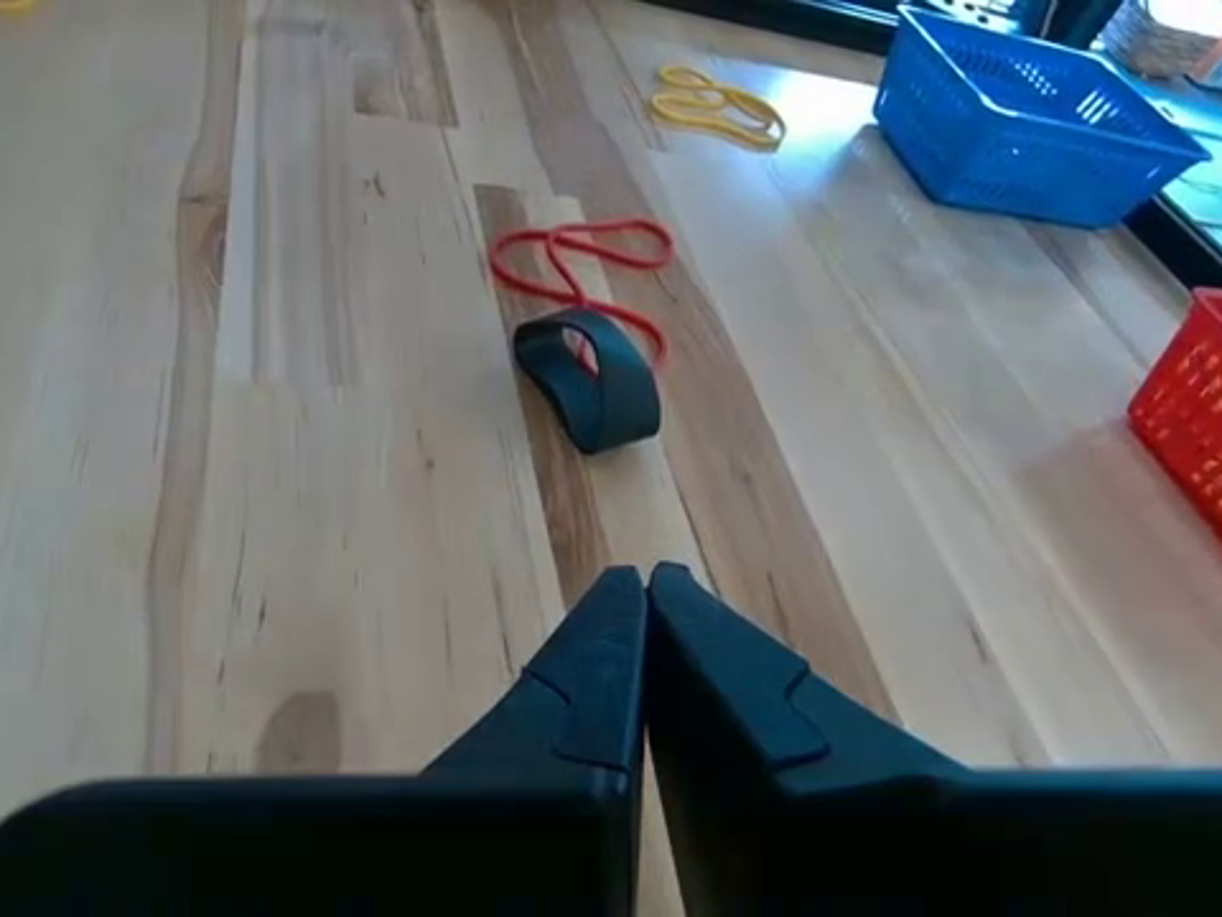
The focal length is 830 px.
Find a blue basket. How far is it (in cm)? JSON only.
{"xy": [1024, 136], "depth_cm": 40.3}
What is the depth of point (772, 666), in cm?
7.5
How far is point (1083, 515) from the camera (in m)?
0.301
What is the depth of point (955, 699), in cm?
23.2
